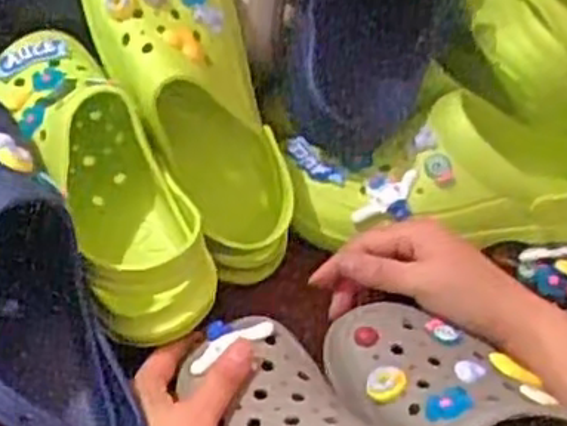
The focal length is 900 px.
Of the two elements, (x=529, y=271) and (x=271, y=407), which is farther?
(x=529, y=271)

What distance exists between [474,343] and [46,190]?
0.919 feet

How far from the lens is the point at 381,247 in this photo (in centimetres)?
62.5

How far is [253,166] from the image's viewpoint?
2.236ft

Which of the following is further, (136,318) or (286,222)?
(286,222)

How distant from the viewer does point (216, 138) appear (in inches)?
25.88

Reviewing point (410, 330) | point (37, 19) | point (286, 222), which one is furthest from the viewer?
point (37, 19)

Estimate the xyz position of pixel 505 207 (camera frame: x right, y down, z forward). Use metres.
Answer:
(0.163, -0.004, 0.704)

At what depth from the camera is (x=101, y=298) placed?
0.56m

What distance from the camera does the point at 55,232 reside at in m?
0.53

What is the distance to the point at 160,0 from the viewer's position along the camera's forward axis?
26.24 inches

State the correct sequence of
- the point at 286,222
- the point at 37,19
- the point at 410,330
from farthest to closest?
the point at 37,19
the point at 286,222
the point at 410,330

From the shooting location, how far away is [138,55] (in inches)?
25.18

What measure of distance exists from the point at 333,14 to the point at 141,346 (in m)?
0.31

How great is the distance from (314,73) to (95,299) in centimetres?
30.3

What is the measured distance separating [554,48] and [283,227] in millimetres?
237

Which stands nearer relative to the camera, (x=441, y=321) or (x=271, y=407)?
(x=271, y=407)

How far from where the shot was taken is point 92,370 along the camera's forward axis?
519 mm

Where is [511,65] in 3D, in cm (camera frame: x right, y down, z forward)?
(16.4, -10.7, 68.9)

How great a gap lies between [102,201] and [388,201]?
0.21 metres

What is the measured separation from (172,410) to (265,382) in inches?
2.41

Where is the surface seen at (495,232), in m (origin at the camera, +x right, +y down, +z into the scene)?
(0.158, 0.015, 0.715)

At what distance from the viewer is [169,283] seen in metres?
0.57
